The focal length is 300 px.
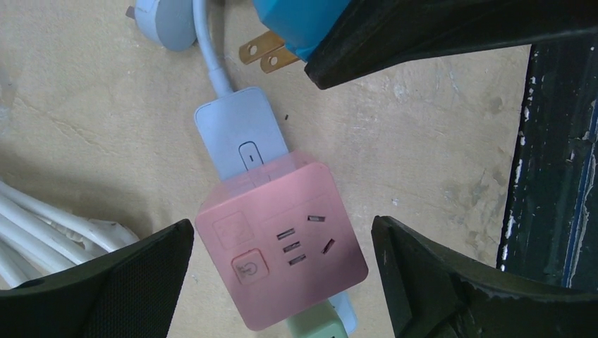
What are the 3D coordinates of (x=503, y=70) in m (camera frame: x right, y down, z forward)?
(0.153, -0.078, 0.229)

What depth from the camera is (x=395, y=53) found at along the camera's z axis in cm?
8.5

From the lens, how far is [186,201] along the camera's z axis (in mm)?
202

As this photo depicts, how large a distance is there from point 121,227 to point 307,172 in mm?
131

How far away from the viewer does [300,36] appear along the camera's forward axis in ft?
0.247

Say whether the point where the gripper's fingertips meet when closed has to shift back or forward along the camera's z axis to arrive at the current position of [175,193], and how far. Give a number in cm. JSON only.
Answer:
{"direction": "forward", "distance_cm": 5.2}

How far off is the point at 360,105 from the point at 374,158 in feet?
0.129

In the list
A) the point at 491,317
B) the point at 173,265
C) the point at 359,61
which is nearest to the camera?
the point at 491,317

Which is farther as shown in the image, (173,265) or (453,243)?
(453,243)

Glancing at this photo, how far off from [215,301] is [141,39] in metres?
0.180

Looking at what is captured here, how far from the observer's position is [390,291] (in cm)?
12.1

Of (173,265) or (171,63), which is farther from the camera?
(171,63)

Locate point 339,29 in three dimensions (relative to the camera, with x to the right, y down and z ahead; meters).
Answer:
(0.009, -0.035, 0.075)

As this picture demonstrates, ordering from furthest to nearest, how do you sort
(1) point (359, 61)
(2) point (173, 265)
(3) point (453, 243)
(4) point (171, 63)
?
(3) point (453, 243)
(4) point (171, 63)
(2) point (173, 265)
(1) point (359, 61)

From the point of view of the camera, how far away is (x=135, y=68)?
7.36 inches

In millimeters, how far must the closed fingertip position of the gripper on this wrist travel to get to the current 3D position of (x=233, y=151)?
56

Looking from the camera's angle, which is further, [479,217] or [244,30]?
[479,217]

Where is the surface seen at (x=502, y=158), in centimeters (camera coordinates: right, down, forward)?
(15.7, -1.1, 23.8)

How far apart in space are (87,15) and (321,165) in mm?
173

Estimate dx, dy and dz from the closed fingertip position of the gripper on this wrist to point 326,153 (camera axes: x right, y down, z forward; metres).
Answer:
(0.024, -0.037, 0.065)

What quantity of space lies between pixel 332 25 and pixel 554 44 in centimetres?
24.8

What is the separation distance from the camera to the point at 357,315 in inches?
9.17

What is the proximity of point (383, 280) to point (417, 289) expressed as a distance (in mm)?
37

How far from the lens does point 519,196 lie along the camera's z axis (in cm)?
24.2

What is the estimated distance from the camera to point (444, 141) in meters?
0.228

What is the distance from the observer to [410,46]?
83mm

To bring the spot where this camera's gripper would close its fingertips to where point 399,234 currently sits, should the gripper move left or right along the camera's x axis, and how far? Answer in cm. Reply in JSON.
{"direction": "right", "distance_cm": 4.4}
